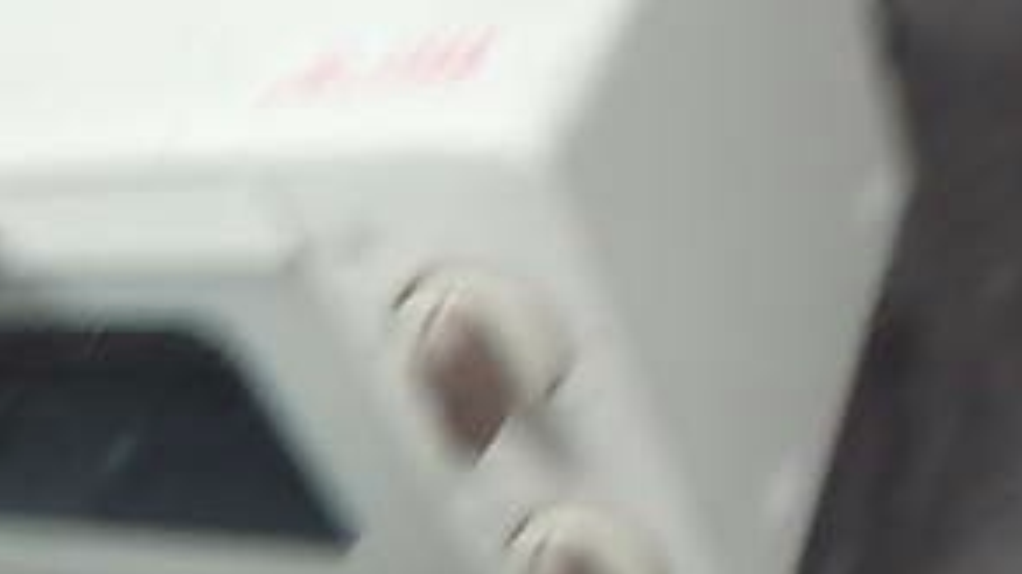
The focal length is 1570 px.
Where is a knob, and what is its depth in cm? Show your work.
Location: (488, 351)
Opposite edges: (417, 281), (528, 408)
Span in the image = sqrt((528 - 417)^2 + (408 - 281)^2) = 169 px
True span ≈ 3.4 cm
Depth = focal length * true span / span in the image = 1570 * 3.4 / 169 = 31.6 cm
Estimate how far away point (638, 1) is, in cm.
30.7
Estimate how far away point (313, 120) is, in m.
0.301
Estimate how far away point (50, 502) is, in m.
0.541
